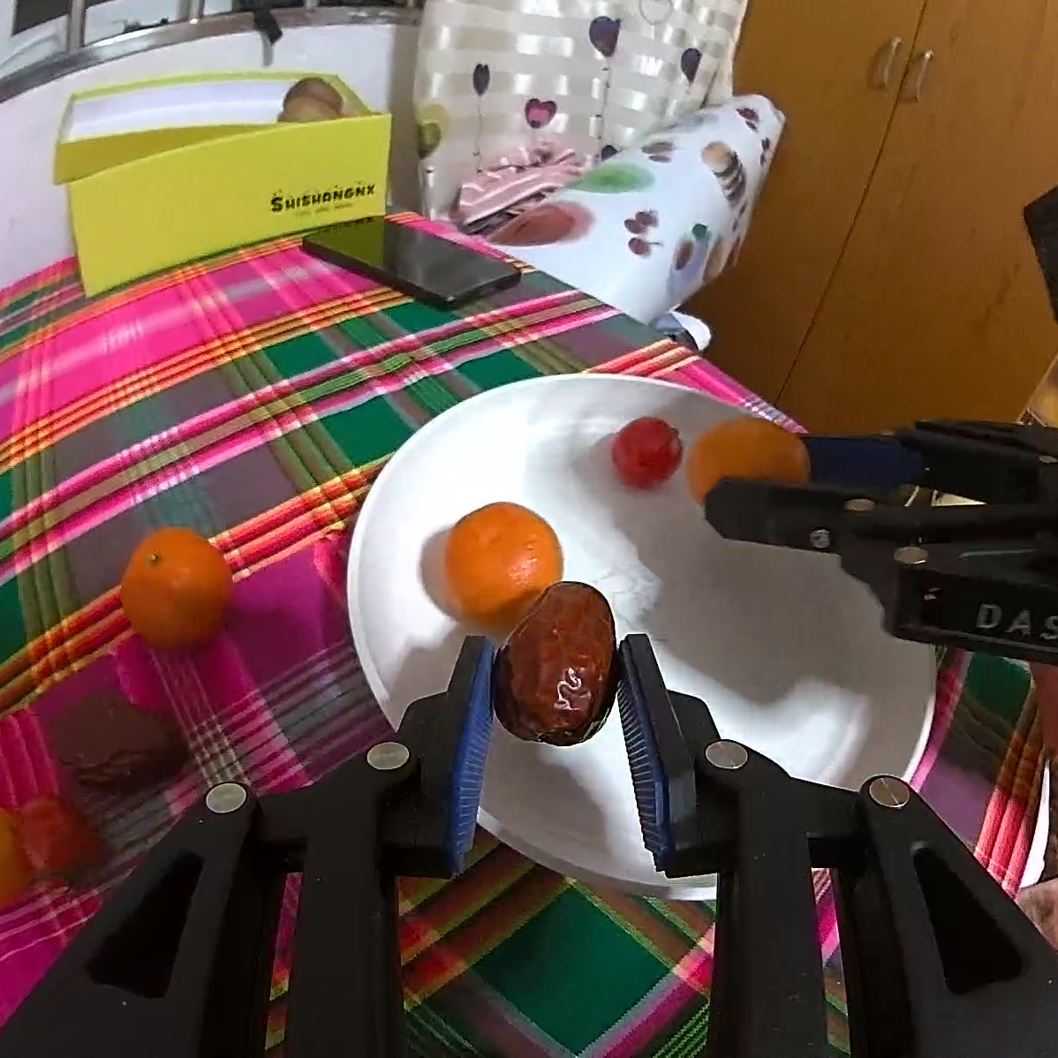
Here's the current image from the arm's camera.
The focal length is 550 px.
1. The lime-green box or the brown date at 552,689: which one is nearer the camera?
The brown date
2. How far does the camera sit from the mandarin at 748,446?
157 mm
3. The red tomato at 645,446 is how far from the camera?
204 mm
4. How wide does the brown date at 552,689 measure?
25 mm
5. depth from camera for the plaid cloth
218 mm
